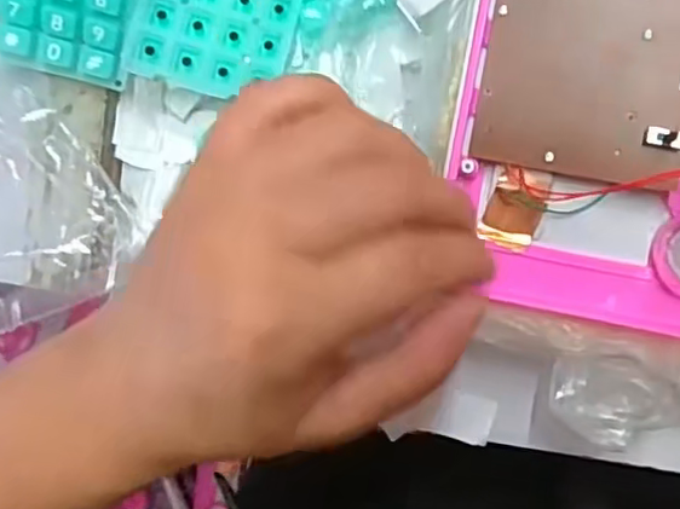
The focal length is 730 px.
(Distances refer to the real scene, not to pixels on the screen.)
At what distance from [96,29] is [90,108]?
0.038m

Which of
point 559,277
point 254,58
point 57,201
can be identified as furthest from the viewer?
point 57,201

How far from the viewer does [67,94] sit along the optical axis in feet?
1.057

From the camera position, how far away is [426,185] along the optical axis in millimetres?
209

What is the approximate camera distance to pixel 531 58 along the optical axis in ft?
0.806

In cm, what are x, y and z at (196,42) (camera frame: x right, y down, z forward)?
(-5.3, -8.3, 29.5)

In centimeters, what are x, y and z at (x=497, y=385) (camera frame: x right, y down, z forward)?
(6.7, 5.4, 29.7)

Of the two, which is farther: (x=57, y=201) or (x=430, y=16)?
(x=57, y=201)

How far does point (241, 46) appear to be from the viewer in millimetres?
294

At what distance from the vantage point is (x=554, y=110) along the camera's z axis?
24.5 centimetres

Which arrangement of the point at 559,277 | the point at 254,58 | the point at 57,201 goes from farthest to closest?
the point at 57,201
the point at 254,58
the point at 559,277

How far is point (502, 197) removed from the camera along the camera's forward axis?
26.0cm

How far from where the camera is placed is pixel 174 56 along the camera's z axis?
0.296 m

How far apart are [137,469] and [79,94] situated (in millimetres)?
164

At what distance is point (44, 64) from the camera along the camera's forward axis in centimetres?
30.4

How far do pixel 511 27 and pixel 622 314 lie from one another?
0.363 feet

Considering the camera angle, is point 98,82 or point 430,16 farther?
point 98,82

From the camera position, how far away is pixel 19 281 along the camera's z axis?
32.9 cm

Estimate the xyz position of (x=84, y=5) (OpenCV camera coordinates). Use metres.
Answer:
(-0.093, -0.095, 0.293)

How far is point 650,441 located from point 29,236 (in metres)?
0.271

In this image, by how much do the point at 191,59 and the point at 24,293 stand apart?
11.5 centimetres

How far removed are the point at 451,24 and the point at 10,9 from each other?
0.539 ft
